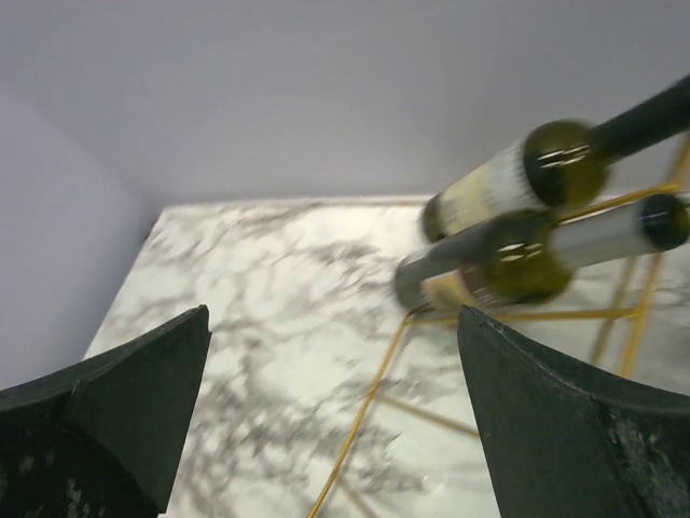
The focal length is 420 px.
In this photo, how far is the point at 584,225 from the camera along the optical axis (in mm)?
242

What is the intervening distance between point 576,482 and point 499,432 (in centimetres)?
3.6

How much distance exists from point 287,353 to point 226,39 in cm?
35.7

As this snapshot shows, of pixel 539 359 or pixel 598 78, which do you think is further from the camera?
pixel 598 78

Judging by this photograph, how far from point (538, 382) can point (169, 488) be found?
101 millimetres

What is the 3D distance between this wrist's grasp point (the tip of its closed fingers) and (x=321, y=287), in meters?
0.403

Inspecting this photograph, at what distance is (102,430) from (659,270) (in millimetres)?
478

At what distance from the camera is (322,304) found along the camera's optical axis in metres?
0.538

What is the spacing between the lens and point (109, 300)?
72.4cm

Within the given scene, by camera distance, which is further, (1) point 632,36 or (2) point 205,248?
(2) point 205,248

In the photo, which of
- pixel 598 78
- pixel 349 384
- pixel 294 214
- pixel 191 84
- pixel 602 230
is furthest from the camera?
pixel 294 214

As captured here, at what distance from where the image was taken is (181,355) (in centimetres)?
12.4

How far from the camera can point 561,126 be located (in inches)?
12.43

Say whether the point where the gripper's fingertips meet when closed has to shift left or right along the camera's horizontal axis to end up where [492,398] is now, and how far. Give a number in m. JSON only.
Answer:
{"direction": "right", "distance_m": 0.045}

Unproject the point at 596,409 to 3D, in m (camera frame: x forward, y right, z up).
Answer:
(0.065, 0.039, -0.023)

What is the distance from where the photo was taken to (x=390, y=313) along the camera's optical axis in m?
0.497

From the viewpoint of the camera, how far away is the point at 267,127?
53.5 centimetres

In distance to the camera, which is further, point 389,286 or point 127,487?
point 389,286

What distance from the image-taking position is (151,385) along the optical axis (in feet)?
0.344

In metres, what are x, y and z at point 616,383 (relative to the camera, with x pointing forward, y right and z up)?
(0.079, 0.050, -0.023)

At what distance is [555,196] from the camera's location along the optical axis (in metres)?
0.317

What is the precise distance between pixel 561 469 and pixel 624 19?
0.379 meters

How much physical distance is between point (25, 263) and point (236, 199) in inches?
12.58

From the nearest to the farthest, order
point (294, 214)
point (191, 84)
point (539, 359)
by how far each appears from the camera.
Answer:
point (539, 359)
point (191, 84)
point (294, 214)

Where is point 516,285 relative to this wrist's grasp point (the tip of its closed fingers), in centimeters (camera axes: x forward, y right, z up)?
(14.3, 12.3, 0.3)

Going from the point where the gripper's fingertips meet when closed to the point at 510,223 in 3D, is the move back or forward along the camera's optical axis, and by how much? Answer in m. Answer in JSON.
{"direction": "forward", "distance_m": 0.147}

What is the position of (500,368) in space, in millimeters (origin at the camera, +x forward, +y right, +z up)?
(107, 39, -27)
